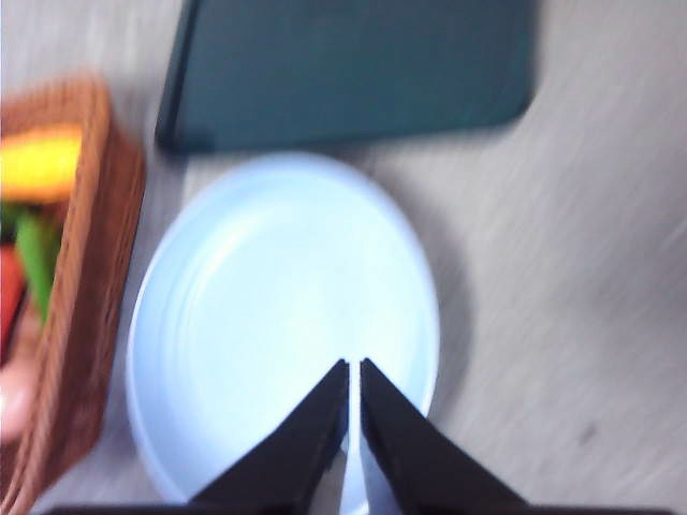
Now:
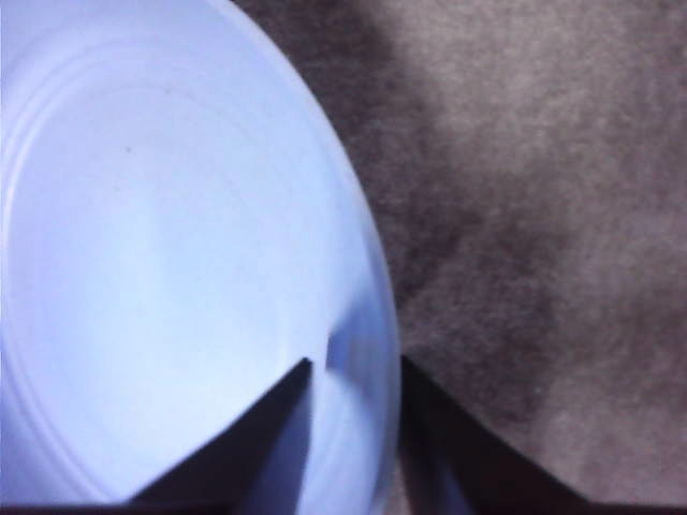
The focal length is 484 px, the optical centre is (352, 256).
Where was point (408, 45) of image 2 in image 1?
[433, 193]
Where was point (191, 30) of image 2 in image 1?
[332, 189]
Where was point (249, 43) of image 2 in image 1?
[359, 194]
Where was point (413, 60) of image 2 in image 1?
[436, 199]
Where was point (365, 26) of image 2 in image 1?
[413, 186]
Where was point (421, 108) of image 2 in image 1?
[440, 219]
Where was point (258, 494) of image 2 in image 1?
on the gripper
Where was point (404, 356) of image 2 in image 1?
on the gripper
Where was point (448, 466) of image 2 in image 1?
on the gripper
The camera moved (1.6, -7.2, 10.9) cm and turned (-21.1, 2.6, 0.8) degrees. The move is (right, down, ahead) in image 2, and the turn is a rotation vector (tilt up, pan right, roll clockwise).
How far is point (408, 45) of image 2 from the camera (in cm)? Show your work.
In image 1: (433, 193)
Lens distortion: small
Corrected for the turn = (433, 193) rotated by (21.1, -2.6, -0.8) degrees = (417, -7)
Disparity in y = -7 - 45 = -52 px
Pixels from centre = -7 - 256 = -263 px
Depth = (focal length · move down - pixels from centre · move ahead) / disparity = (484 · (-7.2) - (-263) · 10.9) / (-52) = (-3484.8 - (-2866.7)) / (-52) = -618.1 / (-52) = 11.9 cm
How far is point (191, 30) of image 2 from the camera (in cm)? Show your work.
In image 1: (332, 189)
Lens distortion: small
Corrected for the turn = (332, 189) rotated by (21.1, -2.6, -0.8) degrees = (303, -12)
Disparity in x = 303 - 191 = 112 px
Pixels from centre = 303 - 352 = -49 px
Depth = (focal length · move right - pixels from centre · move ahead) / disparity = (484 · 1.6 - (-49) · 10.9) / 112 = (774.4 - (-534.1)) / 112 = 1308.5 / 112 = 11.7 cm
